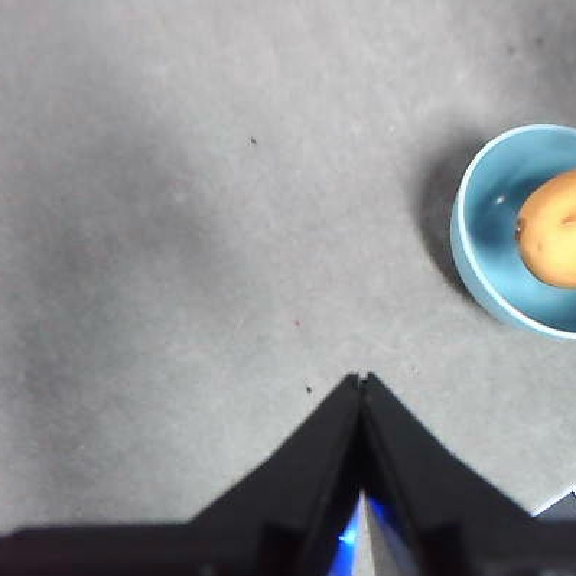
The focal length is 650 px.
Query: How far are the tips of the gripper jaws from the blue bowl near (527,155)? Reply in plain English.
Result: Approximately 11.1 inches.
